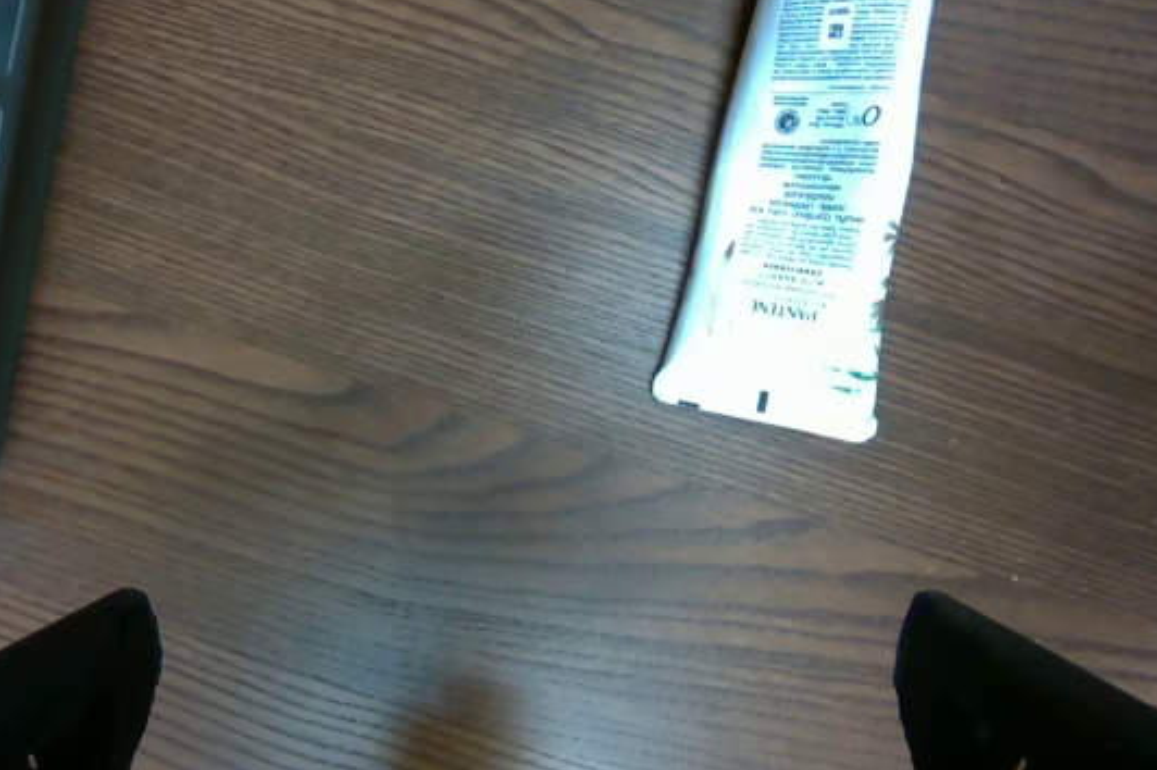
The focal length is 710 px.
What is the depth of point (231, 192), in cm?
26.8
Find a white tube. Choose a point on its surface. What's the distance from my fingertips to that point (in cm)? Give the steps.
Where the fingertips would meet: pixel (510, 633), depth ≈ 9.5 cm
White tube: pixel (770, 359), depth ≈ 23.9 cm
Forward = object depth - fingertip depth = 23.9 - 9.5 = 14.4 cm
Right of the fingertips ≈ 8.7 cm
Down from the fingertips ≈ -4.2 cm
Straight-line distance = √(forward² + right² + down²) = √(14.4² + 8.7² + (-4.2)²) = 17.3 cm
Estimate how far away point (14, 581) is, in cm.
28.1
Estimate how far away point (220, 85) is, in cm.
26.5
